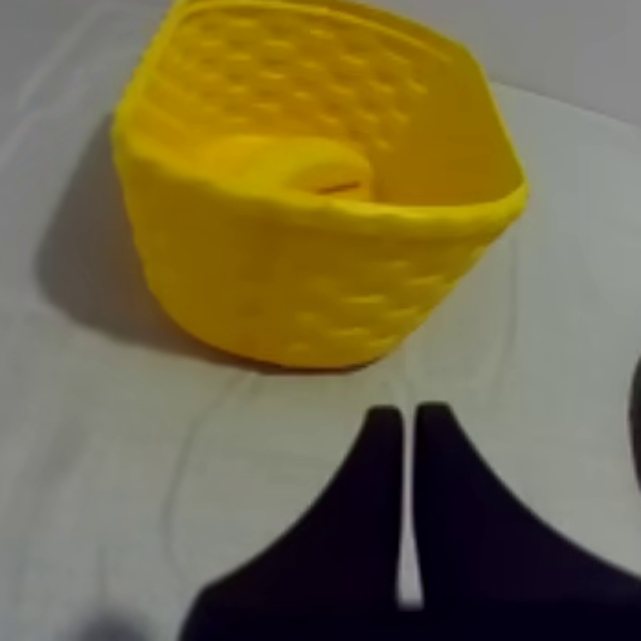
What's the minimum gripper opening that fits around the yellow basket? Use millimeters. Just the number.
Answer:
178
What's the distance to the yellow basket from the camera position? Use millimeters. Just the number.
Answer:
305
